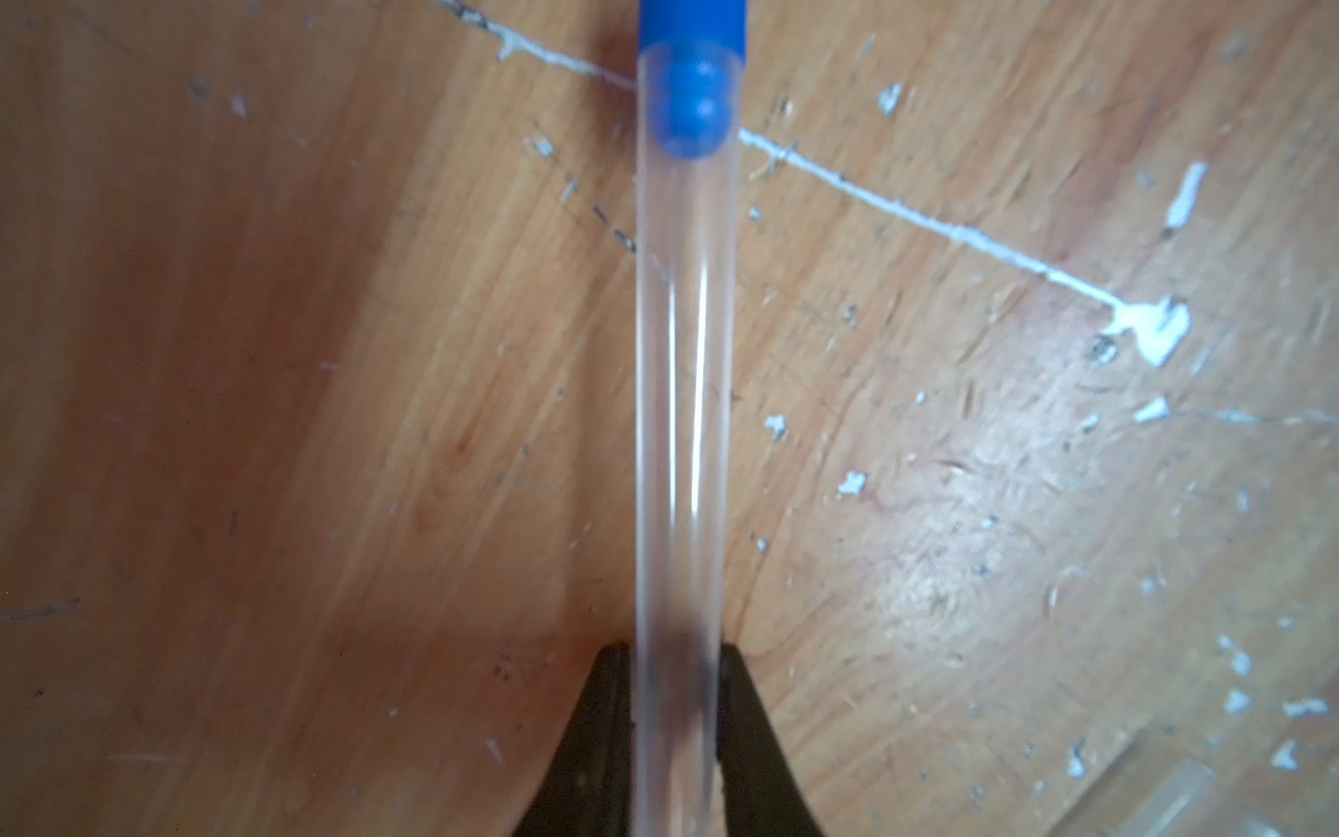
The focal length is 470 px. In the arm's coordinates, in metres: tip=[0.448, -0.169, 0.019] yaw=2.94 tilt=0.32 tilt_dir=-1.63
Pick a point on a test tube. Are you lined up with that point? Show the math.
Test tube: pixel (671, 664)
Going straight down, the gripper lands at: (678, 670)
Offset right in the picture ~ -0.001 m
Offset up in the picture ~ 0.005 m
Picture right, in the arm's axes = (cos(yaw), sin(yaw)) = (cos(2.94), sin(2.94)) = (-0.980, 0.200)
Picture up, in the arm's axes = (-sin(yaw), cos(yaw)) = (-0.200, -0.980)
Move = offset right * picture right + offset up * picture up = -0.001 * (-0.980, 0.200) + 0.005 * (-0.200, -0.980) = (0.000, -0.005) m
Goal = tip + move = (0.448, -0.169) + (0.000, -0.005) = (0.448, -0.174) m
Distance to move = sqrt(0.000**2 + (-0.005)**2) = 0.005 m
Lined up (within 0.02 m)? 0.005 < 0.02, so yes
